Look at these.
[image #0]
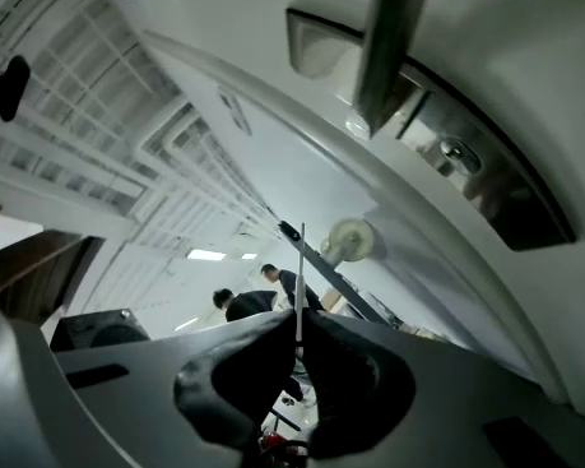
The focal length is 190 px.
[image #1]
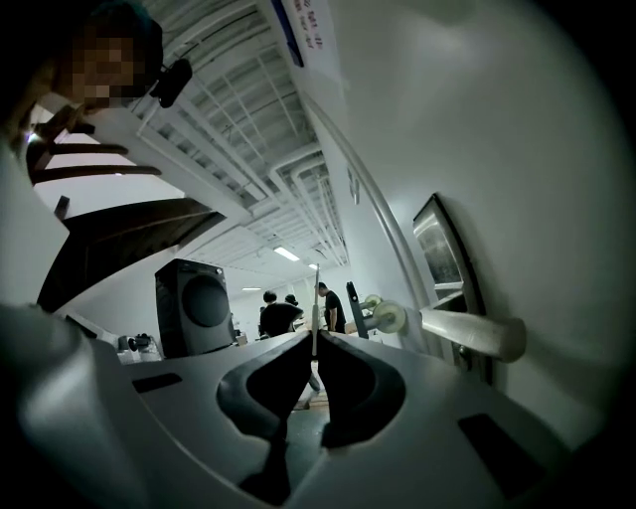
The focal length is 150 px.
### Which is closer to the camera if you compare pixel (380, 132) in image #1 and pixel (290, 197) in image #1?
pixel (380, 132) in image #1

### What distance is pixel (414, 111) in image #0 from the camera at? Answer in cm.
11.9

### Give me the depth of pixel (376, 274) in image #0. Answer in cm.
100.0

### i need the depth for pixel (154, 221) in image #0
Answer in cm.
170.0

